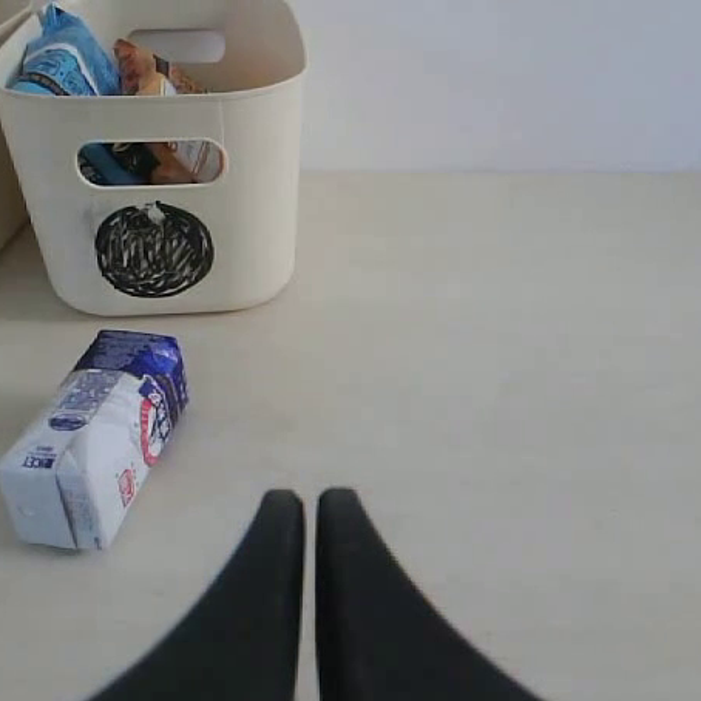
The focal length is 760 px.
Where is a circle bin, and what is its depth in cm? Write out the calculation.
Pixel: (233, 223)
Opposite edges: (14, 157), (298, 157)
Apparent size = 298 − 14 = 284 px
Physical size ≈ 15.7 cm
Depth = focal length × physical size ÷ apparent size = 760 × 15.7 ÷ 284 = 42.0 cm
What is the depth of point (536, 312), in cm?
49.0
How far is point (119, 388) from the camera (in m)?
0.35
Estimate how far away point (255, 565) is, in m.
0.09
